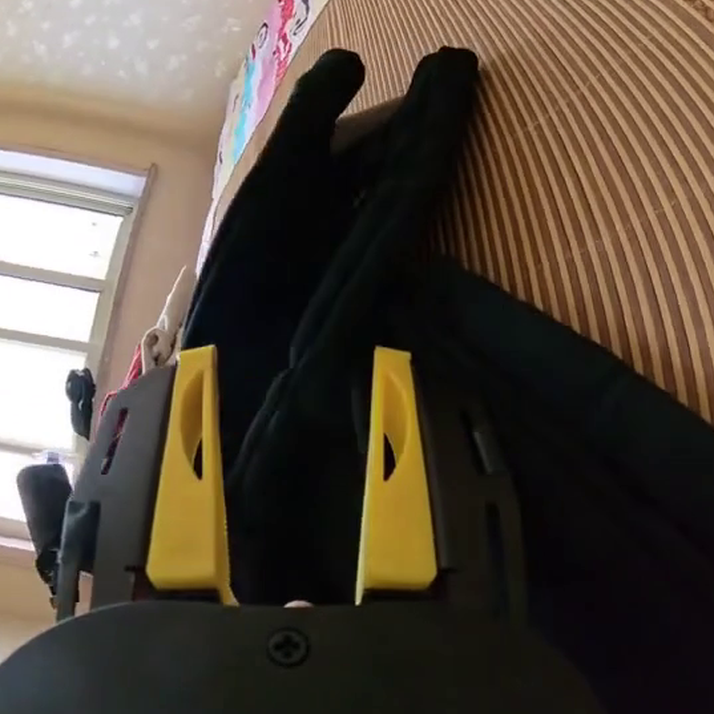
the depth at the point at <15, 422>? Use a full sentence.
The camera is separated from the point at <15, 422> by 4ft.

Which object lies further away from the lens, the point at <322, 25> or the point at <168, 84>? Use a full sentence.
Between the point at <322, 25> and the point at <168, 84>, the more distant from the lens is the point at <168, 84>.

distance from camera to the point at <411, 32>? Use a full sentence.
The point at <411, 32> sits 1ft from the camera.

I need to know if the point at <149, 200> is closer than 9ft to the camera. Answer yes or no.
Yes.

